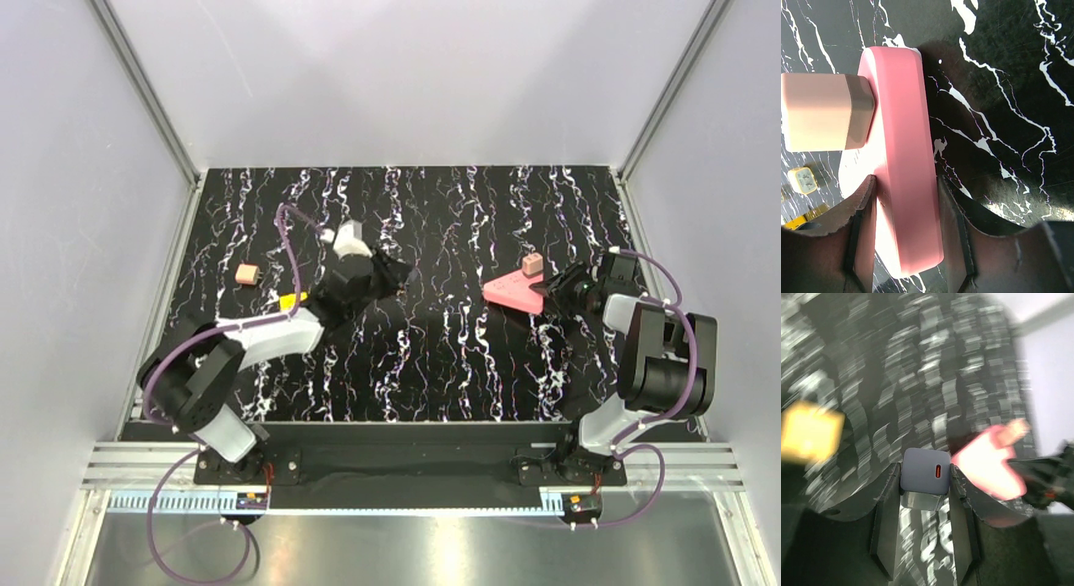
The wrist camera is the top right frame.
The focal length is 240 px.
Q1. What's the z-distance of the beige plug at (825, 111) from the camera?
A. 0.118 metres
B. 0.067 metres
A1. A

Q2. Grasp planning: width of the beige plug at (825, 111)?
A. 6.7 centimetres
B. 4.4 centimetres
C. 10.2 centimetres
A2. B

